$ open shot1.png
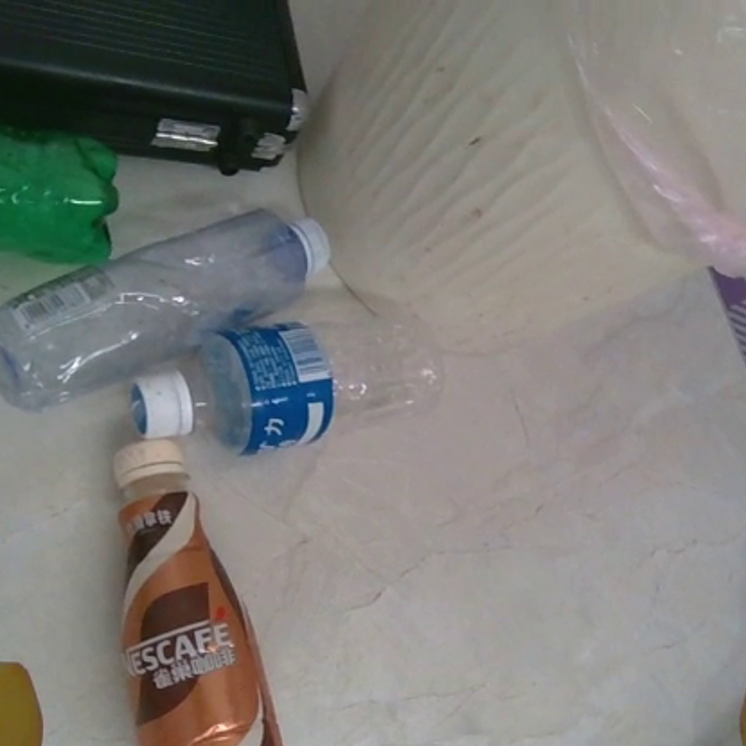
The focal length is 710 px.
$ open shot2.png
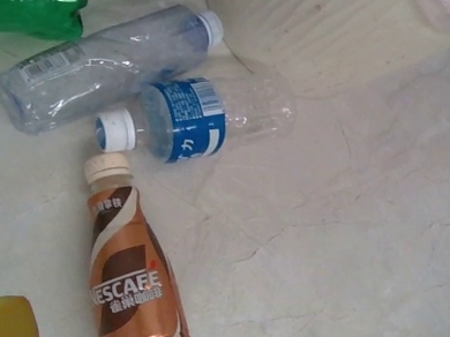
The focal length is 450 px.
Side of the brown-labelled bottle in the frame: left.
